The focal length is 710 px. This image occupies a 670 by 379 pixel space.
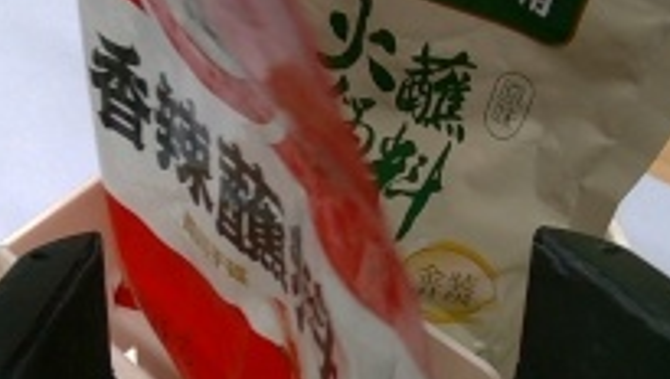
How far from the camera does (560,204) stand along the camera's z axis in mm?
173

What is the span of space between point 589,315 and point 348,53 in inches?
4.52

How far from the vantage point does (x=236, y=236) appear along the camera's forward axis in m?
0.15

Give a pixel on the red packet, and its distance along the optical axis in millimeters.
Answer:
[253,243], 143 millimeters

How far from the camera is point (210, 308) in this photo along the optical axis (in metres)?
0.17

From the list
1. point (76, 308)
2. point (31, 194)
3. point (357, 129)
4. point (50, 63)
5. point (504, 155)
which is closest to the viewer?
point (76, 308)

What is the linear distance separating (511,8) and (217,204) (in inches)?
2.96

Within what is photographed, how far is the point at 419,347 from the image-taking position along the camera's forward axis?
0.10 m

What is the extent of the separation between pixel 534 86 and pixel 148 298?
11.1 cm

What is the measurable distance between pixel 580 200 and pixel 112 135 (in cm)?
11.2

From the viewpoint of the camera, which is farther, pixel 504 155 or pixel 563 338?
pixel 504 155

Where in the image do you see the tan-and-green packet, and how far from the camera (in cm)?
(478, 83), 17.2 cm

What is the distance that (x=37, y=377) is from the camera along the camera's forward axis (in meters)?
0.07

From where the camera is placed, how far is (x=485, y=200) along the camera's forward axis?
183 millimetres

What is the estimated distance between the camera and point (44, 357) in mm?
71

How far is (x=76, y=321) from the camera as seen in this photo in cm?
8.2

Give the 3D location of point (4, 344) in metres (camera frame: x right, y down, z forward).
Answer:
(-0.033, 0.015, 0.067)

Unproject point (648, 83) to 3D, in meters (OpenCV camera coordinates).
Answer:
(0.060, -0.020, 0.147)

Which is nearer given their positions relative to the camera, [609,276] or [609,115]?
[609,276]
